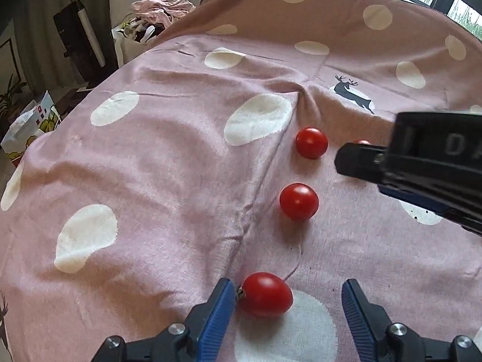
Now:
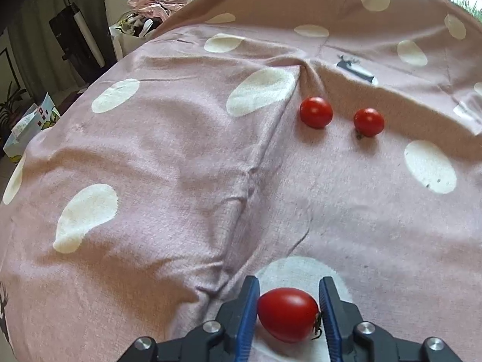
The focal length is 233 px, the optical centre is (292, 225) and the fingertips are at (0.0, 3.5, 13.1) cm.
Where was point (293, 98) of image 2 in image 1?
[290, 128]
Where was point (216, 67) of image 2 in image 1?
[215, 87]
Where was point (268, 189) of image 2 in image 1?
[263, 223]
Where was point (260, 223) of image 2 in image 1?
[254, 256]
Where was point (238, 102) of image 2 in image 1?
[235, 130]
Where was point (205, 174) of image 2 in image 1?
[203, 209]
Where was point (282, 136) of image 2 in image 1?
[277, 168]
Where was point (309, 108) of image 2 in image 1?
[305, 139]
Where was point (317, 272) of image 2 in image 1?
[305, 303]
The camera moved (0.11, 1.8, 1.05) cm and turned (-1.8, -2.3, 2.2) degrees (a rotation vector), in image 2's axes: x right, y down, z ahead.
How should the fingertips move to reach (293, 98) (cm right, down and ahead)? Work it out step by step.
Match in image 1: (290, 128)
Lens distortion: too large to triangulate
Depth ≈ 18.1 cm
Right of the camera ≈ 0.1 cm
Down from the camera ≈ -10.9 cm
From the fingertips = (right, down, depth) - fingertips = (0.1, -10.9, 18.1) - (0.0, 3.5, 13.1) = (0.1, -14.4, 5.0) cm
Would the fingertips close on that exact spot? no
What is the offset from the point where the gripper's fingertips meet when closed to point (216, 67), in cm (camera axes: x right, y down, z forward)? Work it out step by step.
Match in image 1: (215, 87)
Lens distortion: too large to triangulate
Depth ≈ 21.4 cm
Right of the camera ≈ -8.7 cm
Down from the camera ≈ -18.2 cm
From the fingertips = (right, down, depth) - fingertips = (-8.7, -18.2, 21.4) - (0.0, 3.5, 13.1) = (-8.7, -21.7, 8.3) cm
Would the fingertips close on that exact spot? no
